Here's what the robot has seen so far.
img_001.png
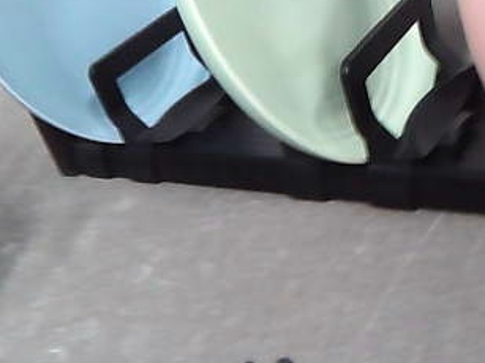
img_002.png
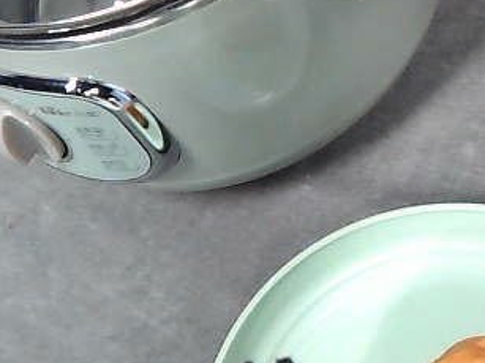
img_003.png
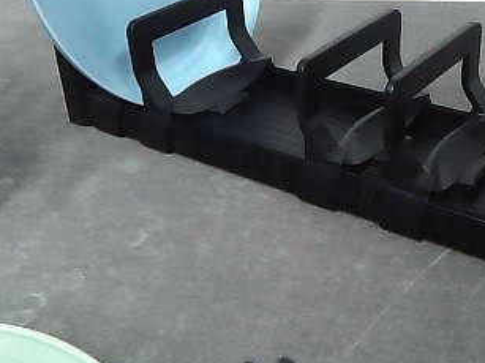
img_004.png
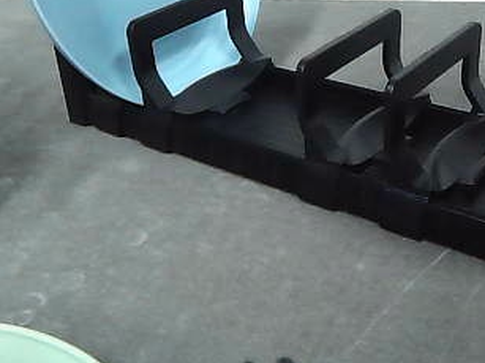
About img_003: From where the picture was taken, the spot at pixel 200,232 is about 37.6 cm away.
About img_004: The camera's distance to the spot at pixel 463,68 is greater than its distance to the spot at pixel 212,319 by 9.5 cm.
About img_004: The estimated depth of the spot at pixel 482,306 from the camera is 31.4 cm.
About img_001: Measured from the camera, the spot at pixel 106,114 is 45.5 cm away.
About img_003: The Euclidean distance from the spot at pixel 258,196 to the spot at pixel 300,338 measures 11.9 cm.
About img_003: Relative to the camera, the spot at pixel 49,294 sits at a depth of 33.9 cm.
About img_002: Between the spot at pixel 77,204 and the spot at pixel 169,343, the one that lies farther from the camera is the spot at pixel 77,204.
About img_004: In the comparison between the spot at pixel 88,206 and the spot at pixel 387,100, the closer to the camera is the spot at pixel 387,100.
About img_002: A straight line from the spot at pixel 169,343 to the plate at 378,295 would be 10.3 cm long.
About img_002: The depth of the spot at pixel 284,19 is 26.4 cm.
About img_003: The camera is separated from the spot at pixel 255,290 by 33.3 cm.
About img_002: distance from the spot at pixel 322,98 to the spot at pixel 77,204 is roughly 16.2 cm
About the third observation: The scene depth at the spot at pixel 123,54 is 47.1 cm.
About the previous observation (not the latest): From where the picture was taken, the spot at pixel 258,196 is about 40.5 cm away.
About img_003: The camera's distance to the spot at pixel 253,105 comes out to 49.5 cm.
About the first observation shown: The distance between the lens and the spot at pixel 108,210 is 44.7 cm.
